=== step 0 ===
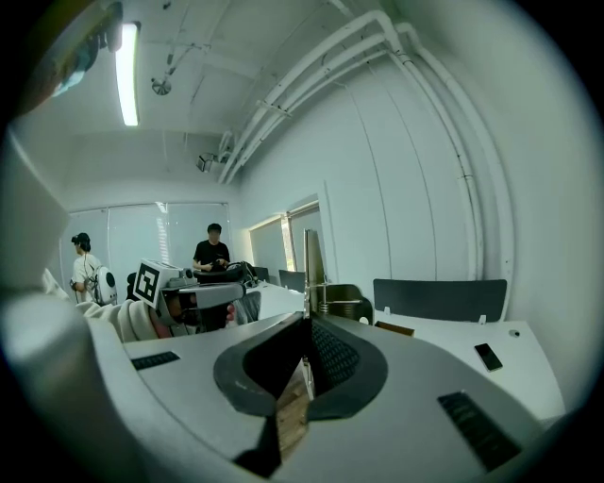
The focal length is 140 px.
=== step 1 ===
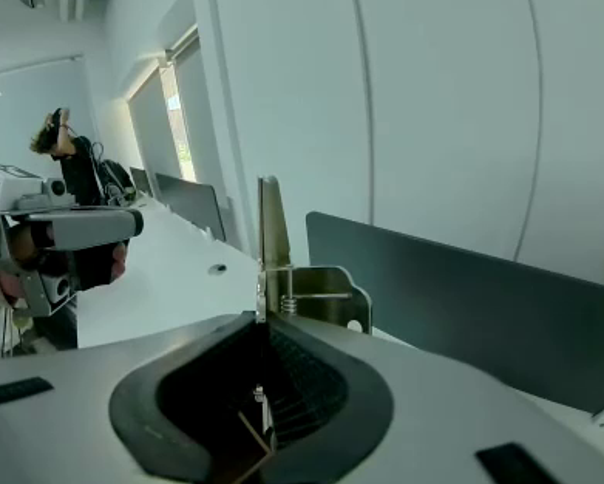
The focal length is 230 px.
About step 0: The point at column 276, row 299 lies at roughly 1.4 m from the camera.
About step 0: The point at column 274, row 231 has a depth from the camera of 2.2 m.
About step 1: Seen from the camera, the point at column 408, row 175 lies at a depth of 0.4 m.
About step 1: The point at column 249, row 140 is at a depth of 0.7 m.
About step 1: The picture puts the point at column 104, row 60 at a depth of 1.4 m.
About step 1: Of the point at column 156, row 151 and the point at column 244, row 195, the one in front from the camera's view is the point at column 244, row 195.
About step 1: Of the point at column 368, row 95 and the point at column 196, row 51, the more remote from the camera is the point at column 196, row 51.
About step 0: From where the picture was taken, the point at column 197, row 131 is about 2.0 m away.
